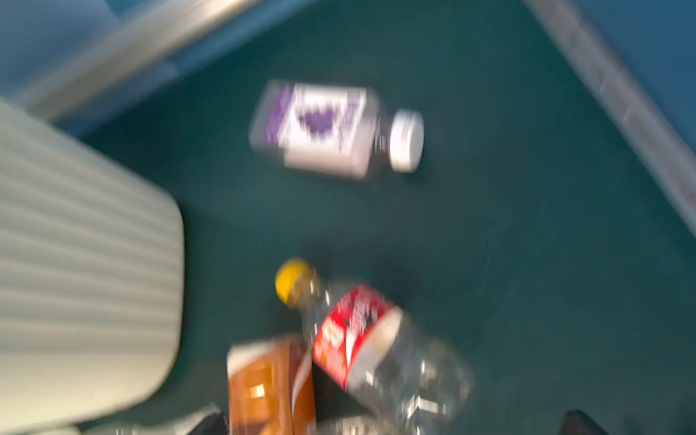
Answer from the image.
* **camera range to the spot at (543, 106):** 284 millimeters
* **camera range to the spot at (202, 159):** 407 millimeters
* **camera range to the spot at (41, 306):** 247 millimeters
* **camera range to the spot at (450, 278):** 273 millimeters
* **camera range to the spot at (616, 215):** 241 millimeters
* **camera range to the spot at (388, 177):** 319 millimeters
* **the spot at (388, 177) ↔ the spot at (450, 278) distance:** 100 millimeters
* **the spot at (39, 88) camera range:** 427 millimeters
